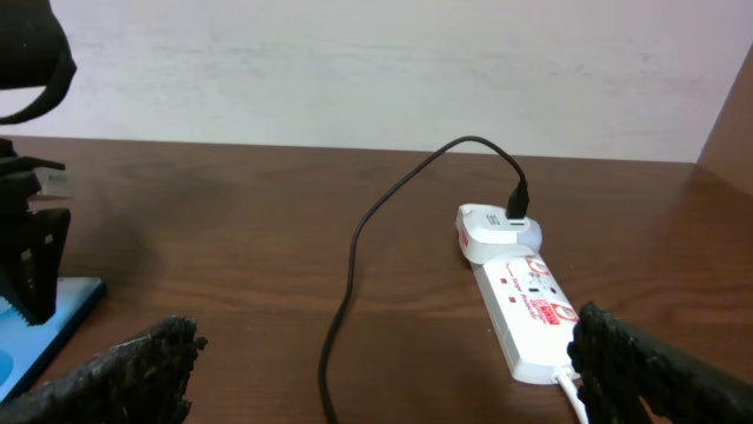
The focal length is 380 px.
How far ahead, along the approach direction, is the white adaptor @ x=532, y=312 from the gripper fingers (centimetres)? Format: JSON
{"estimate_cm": 16.4}
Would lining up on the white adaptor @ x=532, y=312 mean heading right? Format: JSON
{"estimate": true}
